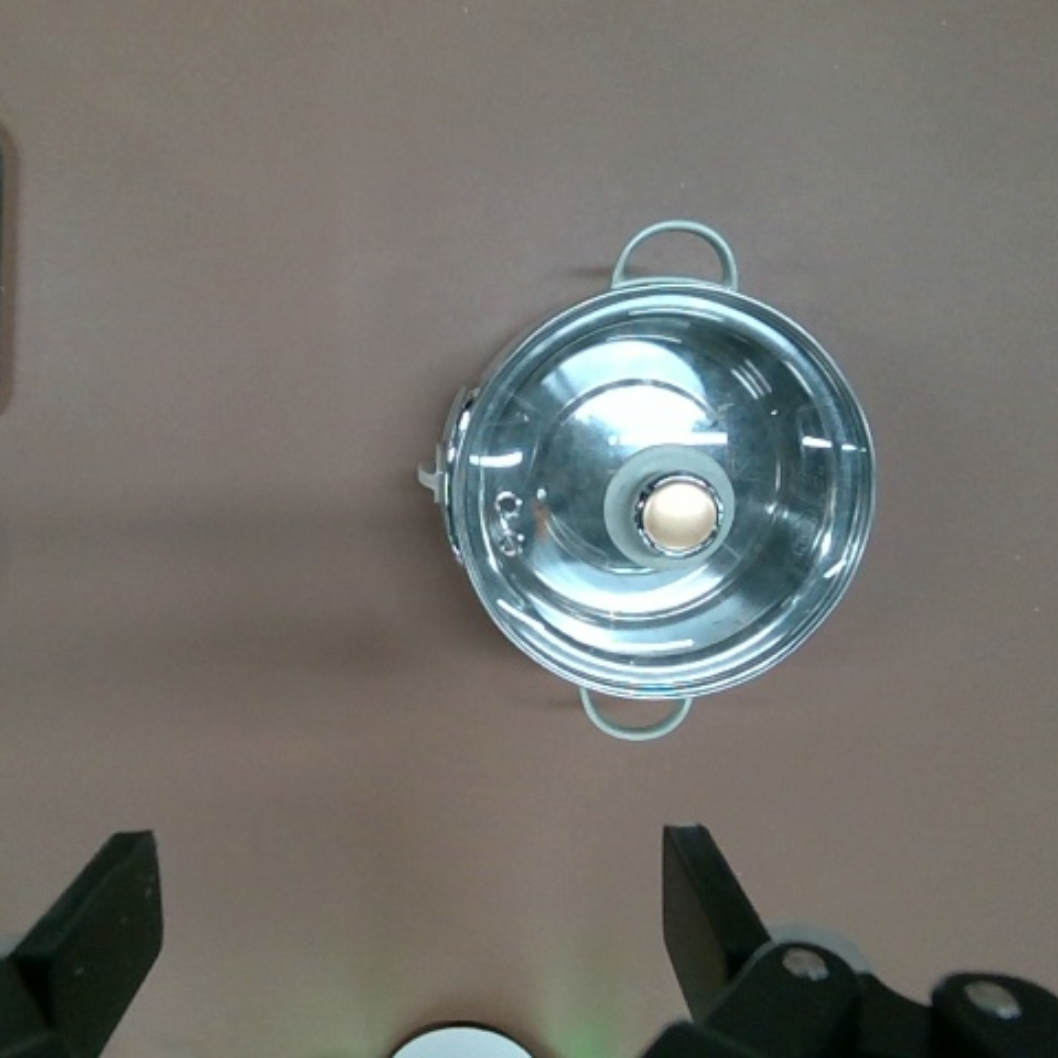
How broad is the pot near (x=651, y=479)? roughly 24.1 cm
